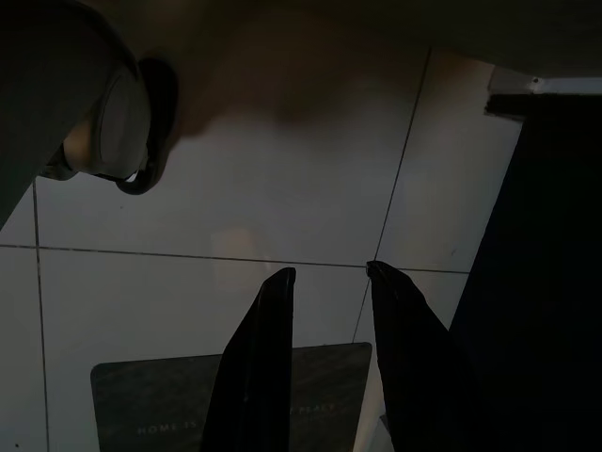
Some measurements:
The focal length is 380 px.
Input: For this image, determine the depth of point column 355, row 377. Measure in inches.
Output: I'd estimate 31.2 inches.
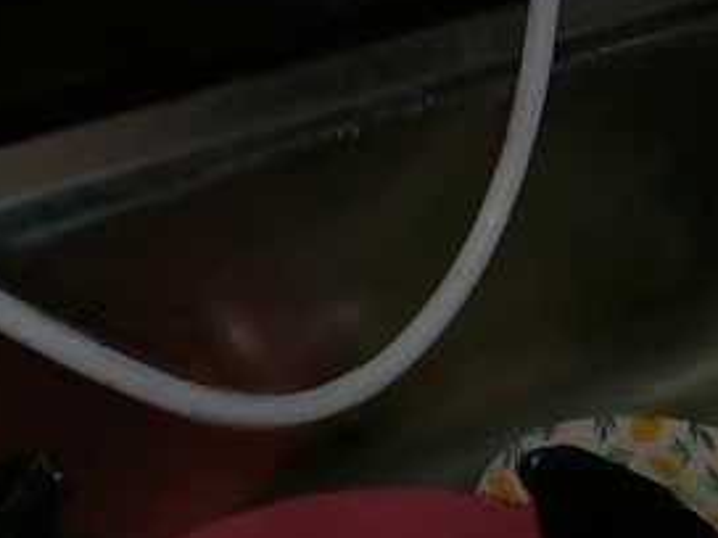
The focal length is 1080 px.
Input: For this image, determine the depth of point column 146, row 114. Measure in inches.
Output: I'd estimate 13.8 inches.
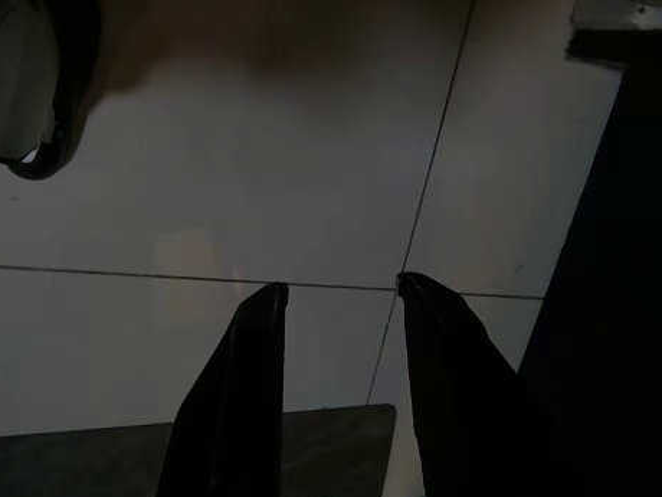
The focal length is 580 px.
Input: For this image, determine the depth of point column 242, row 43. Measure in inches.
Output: I'd estimate 21.2 inches.
